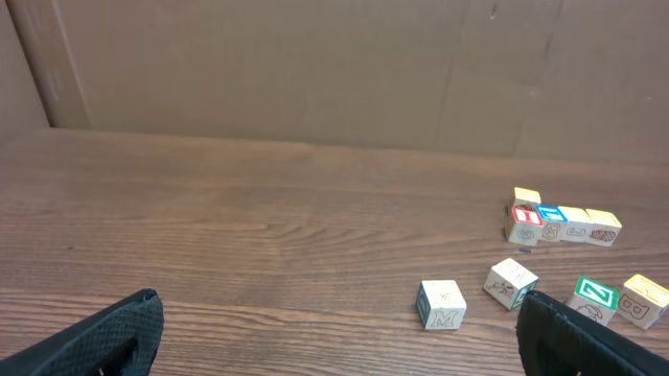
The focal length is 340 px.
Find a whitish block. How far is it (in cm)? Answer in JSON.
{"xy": [440, 301], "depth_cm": 27.7}
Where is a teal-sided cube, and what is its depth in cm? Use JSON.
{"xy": [593, 301], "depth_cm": 28.5}
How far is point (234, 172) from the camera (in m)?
0.508
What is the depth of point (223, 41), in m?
0.547
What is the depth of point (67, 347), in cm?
6.2
